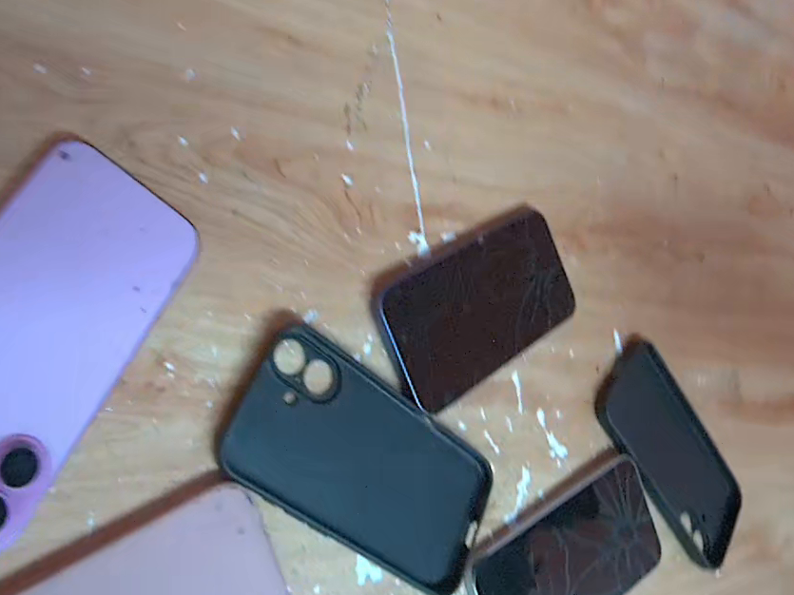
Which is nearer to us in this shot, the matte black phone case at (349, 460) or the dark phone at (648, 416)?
the matte black phone case
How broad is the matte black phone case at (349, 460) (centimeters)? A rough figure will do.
7 centimeters
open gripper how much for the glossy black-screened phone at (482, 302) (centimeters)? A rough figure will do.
7 centimeters
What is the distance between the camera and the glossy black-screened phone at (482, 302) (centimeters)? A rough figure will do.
37 centimeters
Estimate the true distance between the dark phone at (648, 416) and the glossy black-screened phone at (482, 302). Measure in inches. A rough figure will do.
6 inches
